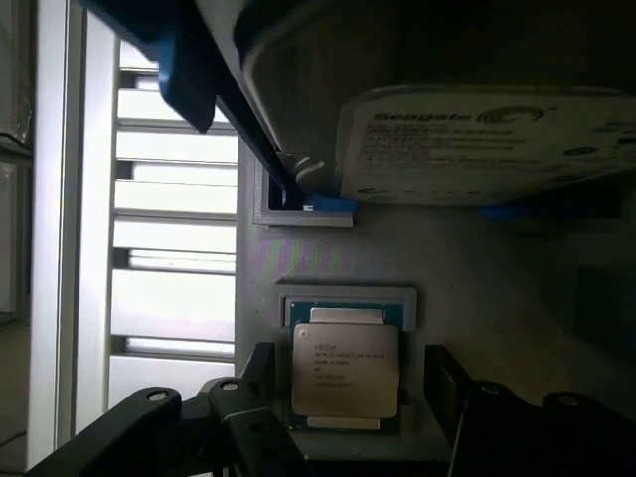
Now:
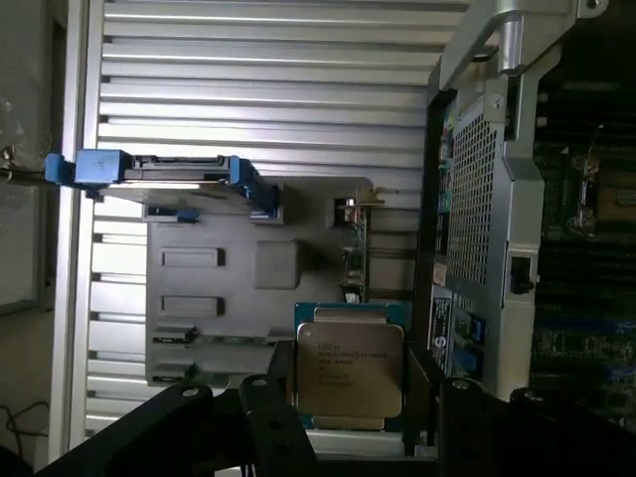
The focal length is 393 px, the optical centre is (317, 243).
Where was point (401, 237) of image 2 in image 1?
out of view
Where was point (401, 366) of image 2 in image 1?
on the gripper
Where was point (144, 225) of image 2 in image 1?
[228, 229]
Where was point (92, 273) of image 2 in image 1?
[111, 336]
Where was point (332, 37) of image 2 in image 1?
out of view
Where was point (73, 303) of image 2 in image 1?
[68, 399]
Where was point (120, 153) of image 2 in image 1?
out of view
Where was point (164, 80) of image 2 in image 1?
out of view
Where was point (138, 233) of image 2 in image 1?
[214, 247]
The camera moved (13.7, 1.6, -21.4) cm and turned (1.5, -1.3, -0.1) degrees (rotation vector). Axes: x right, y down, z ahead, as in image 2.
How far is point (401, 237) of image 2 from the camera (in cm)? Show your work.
Match in image 1: out of view, so can't triangulate
Depth by eye: about 37.8 cm
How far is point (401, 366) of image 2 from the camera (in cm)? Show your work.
Match in image 1: it moves with the camera, so can't triangulate
Depth by eye: about 14.4 cm
